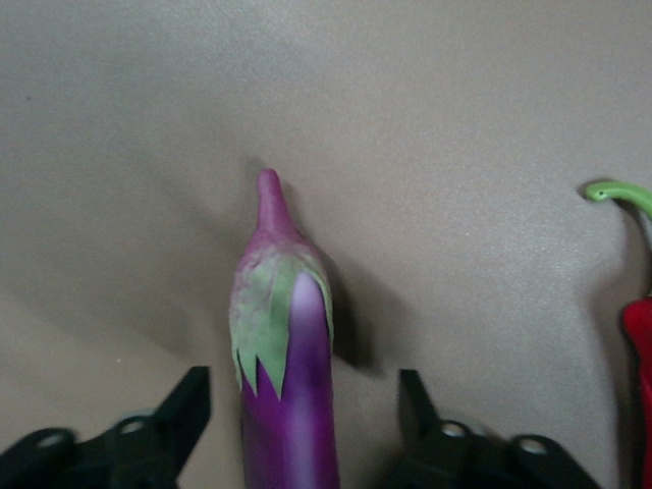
**Question:** vertical offset of the chili pepper near column 637, row 315 from the tool axis in the tool frame in centimeters? Tell me briefly.
**Answer:** A correction of 3.8 cm up.

**Question:** Could you tell me the side and height adjustment to line the gripper up with the eggplant near column 281, row 306 in centimeters? Answer in a sentence.
**Answer:** Correction is 0.5 cm left and 4.7 cm up.

**Question:** left or right to line up w/ the chili pepper near column 637, row 315? Tell me briefly.
**Answer:** Right for the chili pepper near column 637, row 315.

